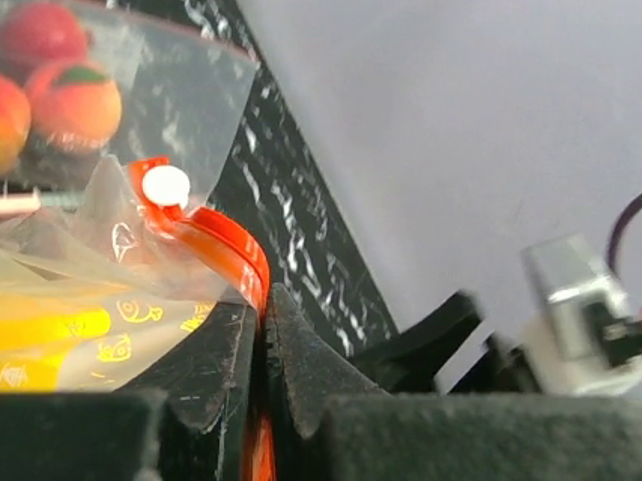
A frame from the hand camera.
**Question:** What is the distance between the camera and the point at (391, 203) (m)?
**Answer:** Around 0.814 meters.

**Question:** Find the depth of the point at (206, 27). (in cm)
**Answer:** The depth is 75.1 centimeters.

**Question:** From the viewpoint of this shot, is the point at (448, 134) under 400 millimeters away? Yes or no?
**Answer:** no

